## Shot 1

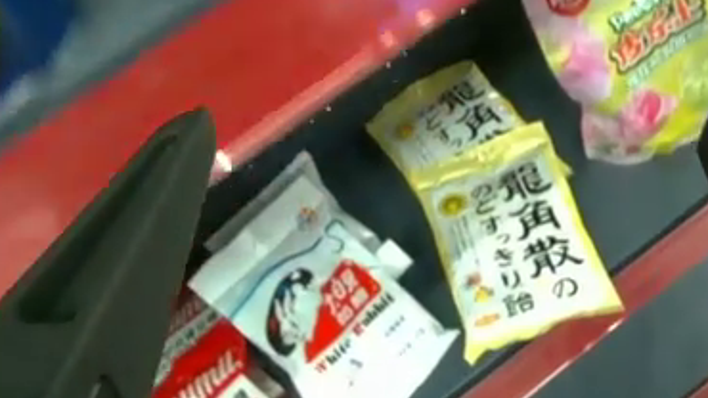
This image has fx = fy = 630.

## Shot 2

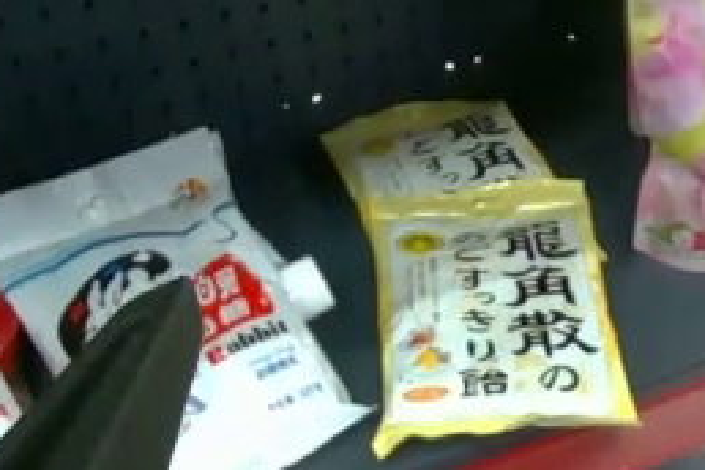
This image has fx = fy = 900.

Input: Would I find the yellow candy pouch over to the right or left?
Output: right
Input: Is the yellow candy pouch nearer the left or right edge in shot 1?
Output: right
